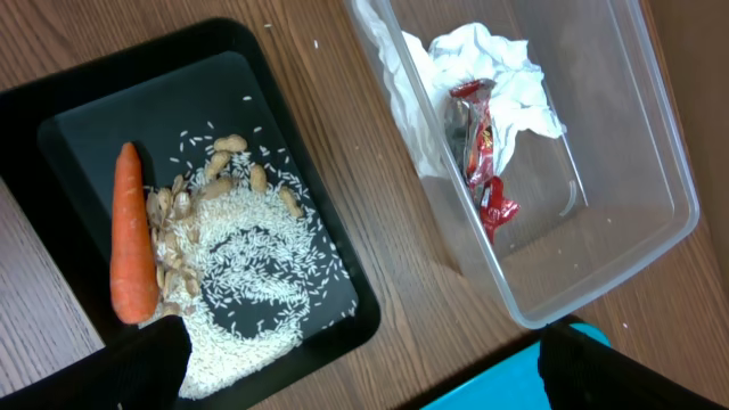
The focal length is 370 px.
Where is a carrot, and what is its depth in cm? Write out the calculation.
Position in the image: (132, 272)
Opposite edges: (119, 154), (138, 322)
Span in the image = sqrt((138 - 119)^2 + (322 - 154)^2) = 169 px
Actual span: about 12.7 cm
Depth = focal length * actual span / span in the image = 370 * 12.7 / 169 = 27.8 cm
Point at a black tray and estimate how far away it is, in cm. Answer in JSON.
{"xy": [64, 201], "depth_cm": 27.4}
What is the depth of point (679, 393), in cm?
6.0
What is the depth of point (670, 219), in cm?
30.3
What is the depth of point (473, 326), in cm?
36.8
